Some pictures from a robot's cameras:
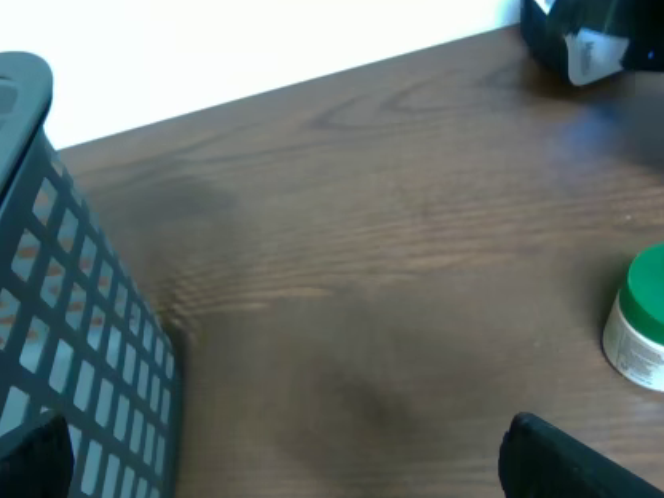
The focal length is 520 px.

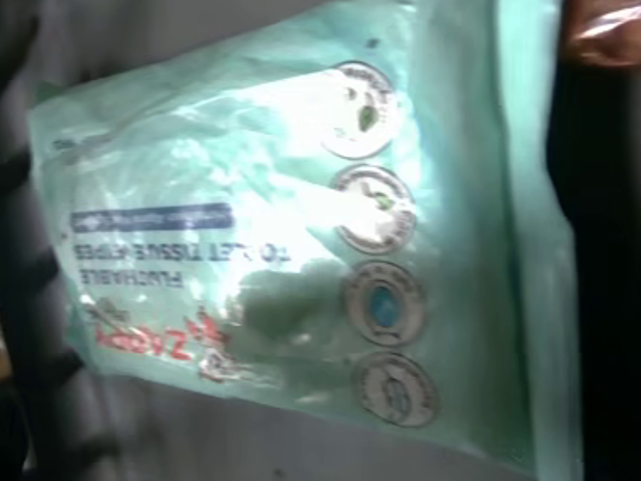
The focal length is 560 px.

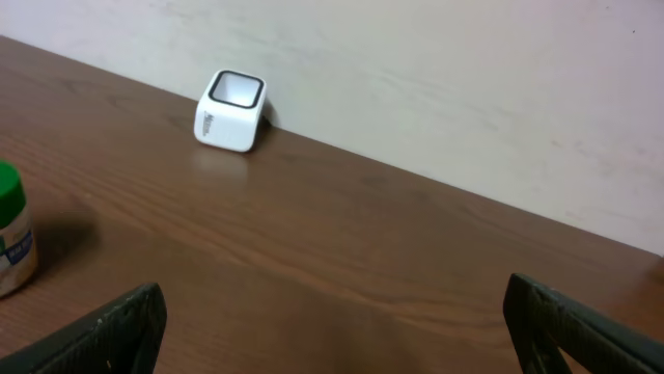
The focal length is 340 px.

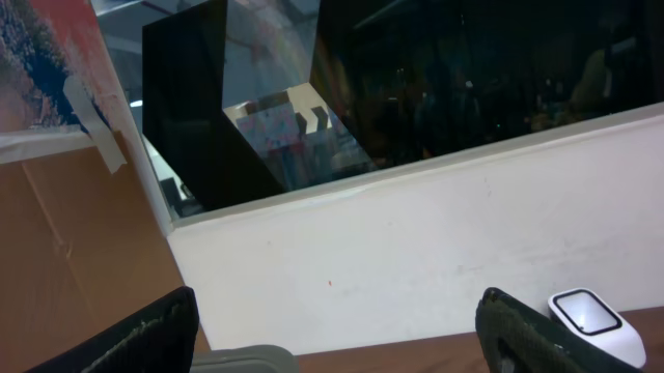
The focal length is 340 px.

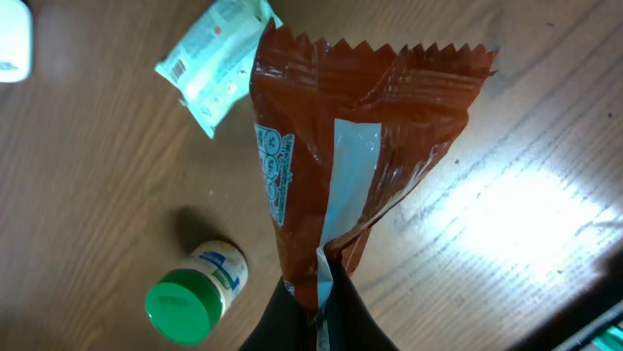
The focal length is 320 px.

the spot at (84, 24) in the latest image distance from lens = 32.5 cm
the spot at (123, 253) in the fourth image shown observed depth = 66.3 cm
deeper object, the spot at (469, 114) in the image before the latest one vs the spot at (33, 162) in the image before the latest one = the spot at (469, 114) in the image before the latest one
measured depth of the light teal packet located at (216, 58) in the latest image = 27.0 cm
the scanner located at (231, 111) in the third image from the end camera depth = 48.0 cm
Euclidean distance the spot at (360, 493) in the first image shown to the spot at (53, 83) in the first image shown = 32.5 cm
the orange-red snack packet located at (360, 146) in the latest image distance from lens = 7.1 cm
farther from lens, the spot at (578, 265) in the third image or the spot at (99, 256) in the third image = the spot at (578, 265) in the third image
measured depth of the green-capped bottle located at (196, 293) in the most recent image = 27.3 cm
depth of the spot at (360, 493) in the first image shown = 36.5 cm
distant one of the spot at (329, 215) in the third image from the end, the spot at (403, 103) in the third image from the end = the spot at (403, 103) in the third image from the end
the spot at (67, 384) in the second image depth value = 19.1 cm
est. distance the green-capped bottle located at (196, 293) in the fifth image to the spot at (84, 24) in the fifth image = 29.7 cm
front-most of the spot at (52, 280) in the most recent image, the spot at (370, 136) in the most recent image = the spot at (370, 136) in the most recent image
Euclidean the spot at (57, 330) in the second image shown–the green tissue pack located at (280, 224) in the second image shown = 12.7 cm
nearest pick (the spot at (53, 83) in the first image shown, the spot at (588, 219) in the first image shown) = the spot at (53, 83) in the first image shown
